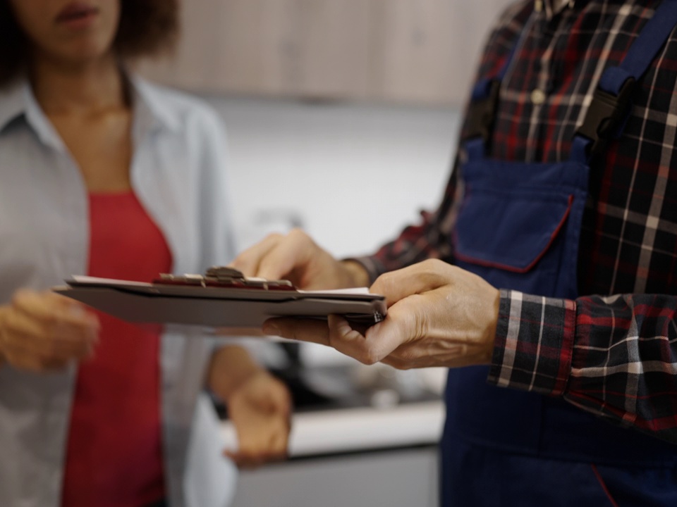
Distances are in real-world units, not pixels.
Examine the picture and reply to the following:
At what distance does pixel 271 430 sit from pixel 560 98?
26.4 inches

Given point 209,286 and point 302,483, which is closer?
point 209,286

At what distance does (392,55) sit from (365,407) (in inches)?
42.0

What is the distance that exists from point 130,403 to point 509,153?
2.55ft

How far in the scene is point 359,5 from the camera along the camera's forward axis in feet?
6.68

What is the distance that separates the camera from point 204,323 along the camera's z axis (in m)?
0.73

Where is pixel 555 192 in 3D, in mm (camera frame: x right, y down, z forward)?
(252, -71, 795)

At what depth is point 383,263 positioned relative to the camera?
3.35 ft

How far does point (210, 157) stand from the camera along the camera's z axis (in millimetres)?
1359

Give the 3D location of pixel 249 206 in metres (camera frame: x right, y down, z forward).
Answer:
(-0.32, -0.17, 2.40)

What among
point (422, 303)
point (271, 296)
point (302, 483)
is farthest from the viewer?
point (302, 483)

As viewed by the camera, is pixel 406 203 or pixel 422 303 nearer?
pixel 422 303

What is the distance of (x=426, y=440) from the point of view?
1910 millimetres

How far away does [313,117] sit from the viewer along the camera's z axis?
244 cm

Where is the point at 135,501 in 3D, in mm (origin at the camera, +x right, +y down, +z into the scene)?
(-355, 434, 1186)

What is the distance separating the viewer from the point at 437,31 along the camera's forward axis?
7.05ft

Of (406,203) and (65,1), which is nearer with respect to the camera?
(65,1)

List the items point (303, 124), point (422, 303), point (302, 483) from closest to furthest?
point (422, 303) → point (302, 483) → point (303, 124)

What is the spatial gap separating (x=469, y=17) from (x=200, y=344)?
145cm

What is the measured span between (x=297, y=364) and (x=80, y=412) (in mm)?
1208

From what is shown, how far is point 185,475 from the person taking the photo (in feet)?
4.05

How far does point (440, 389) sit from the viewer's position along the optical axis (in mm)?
2180

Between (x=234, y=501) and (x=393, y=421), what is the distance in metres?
0.48
